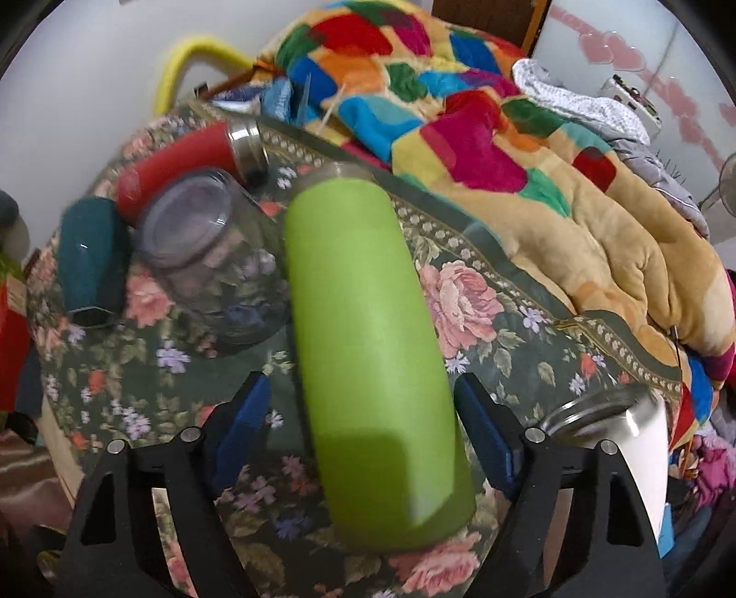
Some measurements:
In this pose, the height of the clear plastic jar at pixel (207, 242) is 8 cm.
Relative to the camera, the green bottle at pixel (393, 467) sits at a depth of 9 cm.
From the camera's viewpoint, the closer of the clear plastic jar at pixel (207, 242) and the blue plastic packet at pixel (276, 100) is the clear plastic jar.
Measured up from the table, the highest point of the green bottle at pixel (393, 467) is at 6 cm.
